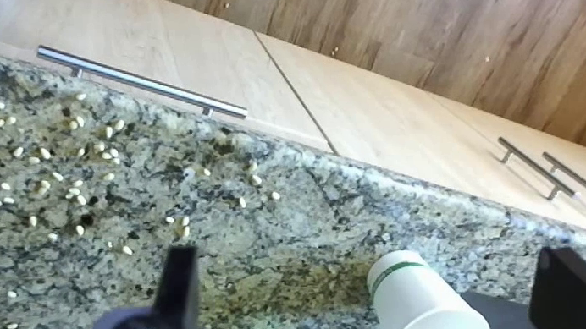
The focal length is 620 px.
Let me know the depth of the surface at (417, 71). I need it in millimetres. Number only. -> 1554
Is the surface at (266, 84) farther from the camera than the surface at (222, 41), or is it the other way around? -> surface at (222, 41)
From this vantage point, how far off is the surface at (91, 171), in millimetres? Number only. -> 526
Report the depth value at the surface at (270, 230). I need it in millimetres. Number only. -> 592
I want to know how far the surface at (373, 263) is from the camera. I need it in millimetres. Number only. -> 634
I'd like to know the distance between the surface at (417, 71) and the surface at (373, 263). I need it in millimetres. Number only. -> 999
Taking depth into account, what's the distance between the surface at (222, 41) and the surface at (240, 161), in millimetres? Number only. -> 576
